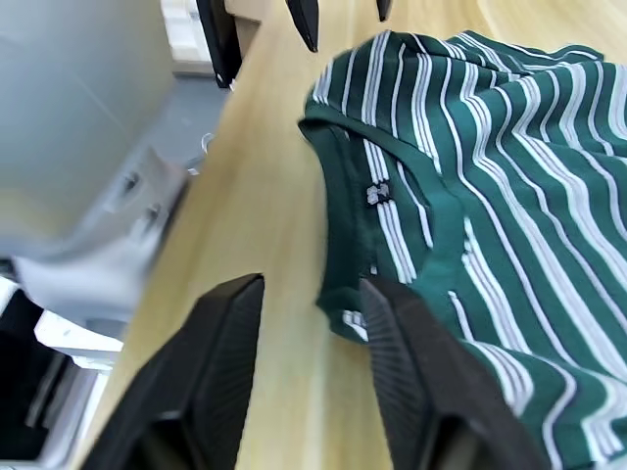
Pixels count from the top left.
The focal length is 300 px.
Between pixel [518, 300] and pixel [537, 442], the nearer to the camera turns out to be pixel [537, 442].
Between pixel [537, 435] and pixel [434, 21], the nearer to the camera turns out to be pixel [537, 435].
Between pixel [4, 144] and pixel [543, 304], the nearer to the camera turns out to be pixel [4, 144].
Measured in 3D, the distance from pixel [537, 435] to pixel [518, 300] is 5.8 centimeters.
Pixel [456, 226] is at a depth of 16.3 centimeters.
